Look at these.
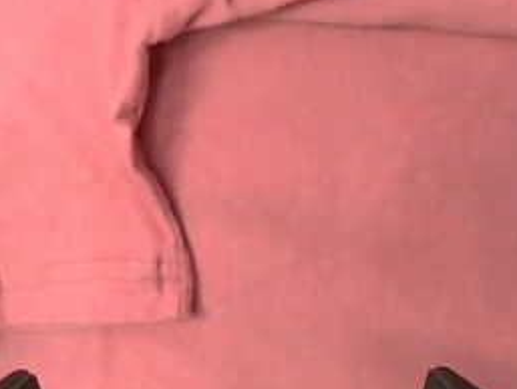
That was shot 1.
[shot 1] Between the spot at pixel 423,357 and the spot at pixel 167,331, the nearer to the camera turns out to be the spot at pixel 423,357.
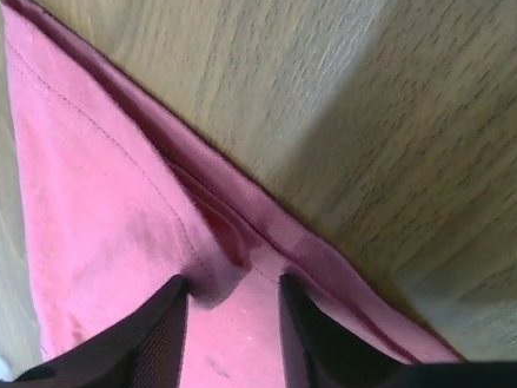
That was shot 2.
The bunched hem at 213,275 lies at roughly 15.1 centimetres from the camera.
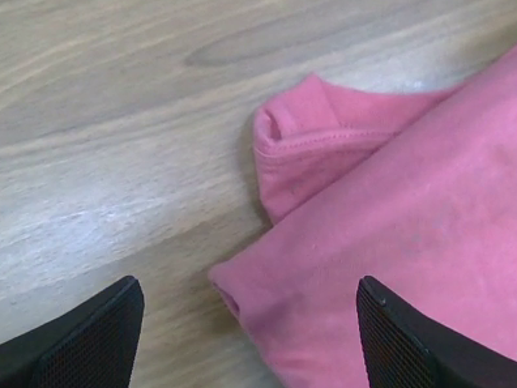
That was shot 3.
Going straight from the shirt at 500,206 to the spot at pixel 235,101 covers 12.1 centimetres.
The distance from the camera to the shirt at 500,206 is 21.1 centimetres.
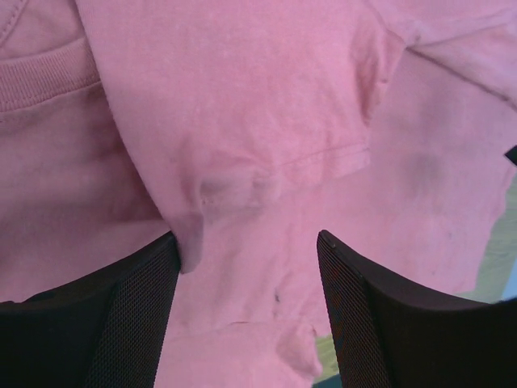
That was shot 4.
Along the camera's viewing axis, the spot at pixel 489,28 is 32.5 centimetres out.
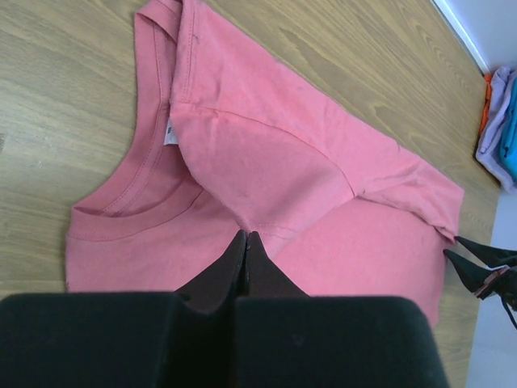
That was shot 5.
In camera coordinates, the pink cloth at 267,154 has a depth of 30.8 centimetres.
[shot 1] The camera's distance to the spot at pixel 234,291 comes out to 25.2 centimetres.
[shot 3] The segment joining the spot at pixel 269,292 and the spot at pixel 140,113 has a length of 9.4 centimetres.
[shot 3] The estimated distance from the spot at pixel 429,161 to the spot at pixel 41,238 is 16.3 centimetres.
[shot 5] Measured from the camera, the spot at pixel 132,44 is 25.5 centimetres away.
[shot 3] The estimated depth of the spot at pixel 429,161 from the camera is 20.9 centimetres.
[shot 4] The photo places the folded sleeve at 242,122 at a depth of 18.6 centimetres.
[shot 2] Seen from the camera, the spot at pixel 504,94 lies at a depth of 8.8 centimetres.
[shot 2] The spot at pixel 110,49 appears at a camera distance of 14.7 centimetres.
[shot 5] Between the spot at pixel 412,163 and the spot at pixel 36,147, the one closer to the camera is the spot at pixel 36,147.
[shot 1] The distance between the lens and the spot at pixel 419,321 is 22.0 centimetres.
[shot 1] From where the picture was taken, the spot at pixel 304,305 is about 23.9 centimetres away.
